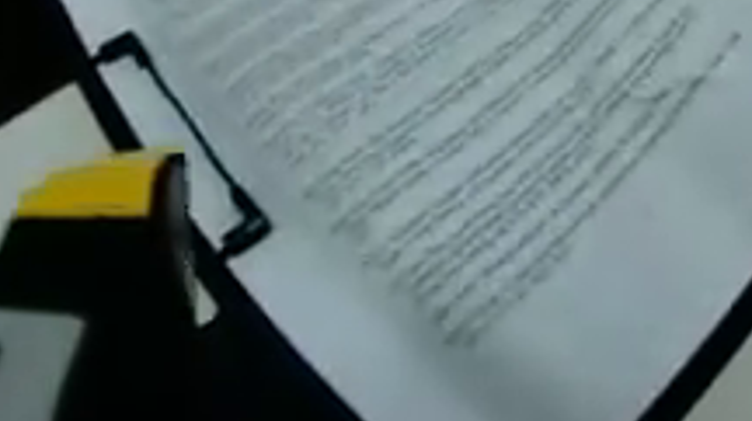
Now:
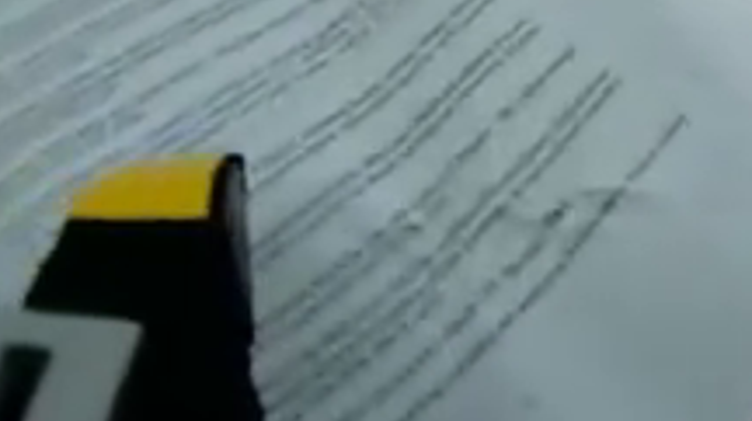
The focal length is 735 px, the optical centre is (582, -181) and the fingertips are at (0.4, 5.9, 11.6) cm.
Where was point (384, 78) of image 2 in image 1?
[540, 16]
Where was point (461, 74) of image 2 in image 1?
[593, 11]
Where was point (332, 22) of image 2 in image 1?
out of view
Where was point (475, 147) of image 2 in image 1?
[606, 55]
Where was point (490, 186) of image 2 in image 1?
[617, 79]
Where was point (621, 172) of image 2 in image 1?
[702, 67]
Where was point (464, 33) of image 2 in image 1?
out of view
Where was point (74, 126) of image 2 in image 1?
[315, 65]
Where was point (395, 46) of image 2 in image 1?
out of view
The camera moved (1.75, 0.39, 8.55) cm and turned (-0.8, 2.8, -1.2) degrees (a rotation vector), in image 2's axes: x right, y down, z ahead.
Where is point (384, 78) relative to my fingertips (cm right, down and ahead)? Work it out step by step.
In image 1: (540, 16)
Lens distortion: too large to triangulate
Depth ≈ 15.4 cm
Right of the camera ≈ -4.5 cm
Down from the camera ≈ 5.8 cm
From the fingertips = (right, down, depth) − fingertips = (-4.5, 5.8, 15.4) − (0.4, 5.9, 11.6) = (-4.9, -0.1, 3.8) cm
Between the fingers? no
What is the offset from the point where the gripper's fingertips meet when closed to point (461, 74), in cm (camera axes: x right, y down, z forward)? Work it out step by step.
In image 1: (593, 11)
Lens distortion: too large to triangulate
Depth ≈ 15.7 cm
Right of the camera ≈ -2.7 cm
Down from the camera ≈ 5.8 cm
From the fingertips = (right, down, depth) − fingertips = (-2.7, 5.8, 15.7) − (0.4, 5.9, 11.6) = (-3.1, -0.1, 4.1) cm
Between the fingers? no
